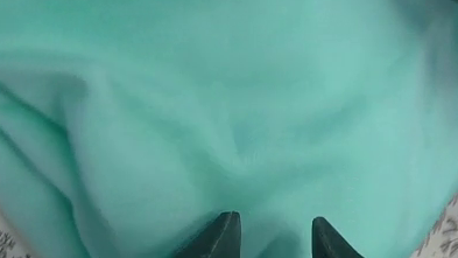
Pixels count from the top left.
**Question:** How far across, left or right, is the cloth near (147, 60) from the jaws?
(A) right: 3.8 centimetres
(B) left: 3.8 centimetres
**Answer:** (B) left: 3.8 centimetres

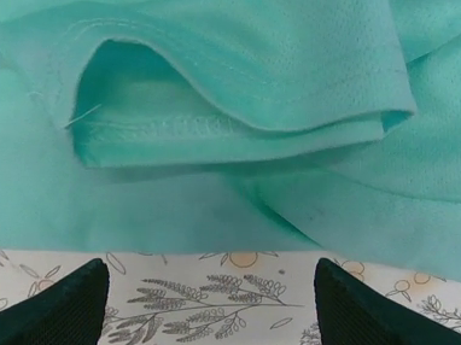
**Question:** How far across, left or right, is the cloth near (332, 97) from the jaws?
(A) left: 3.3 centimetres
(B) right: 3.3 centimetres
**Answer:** (B) right: 3.3 centimetres

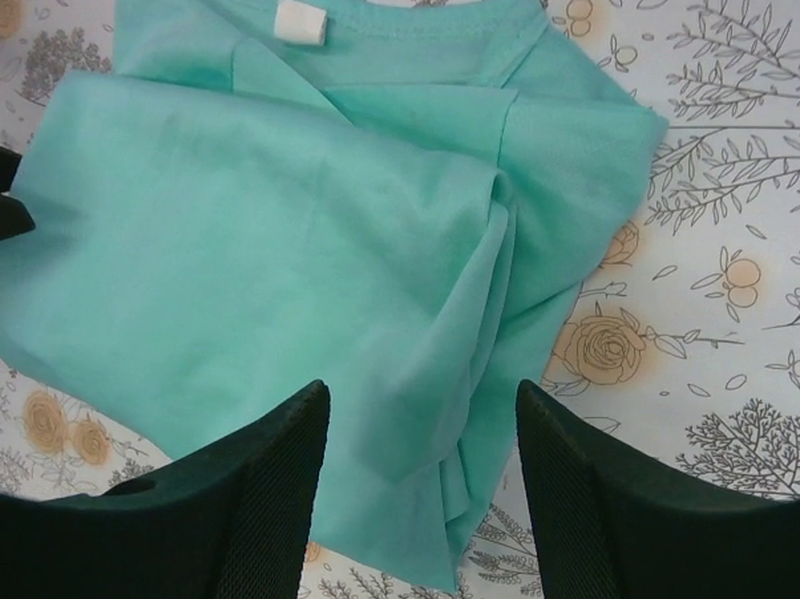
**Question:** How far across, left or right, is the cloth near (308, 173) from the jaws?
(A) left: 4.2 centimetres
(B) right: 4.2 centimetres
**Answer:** (A) left: 4.2 centimetres

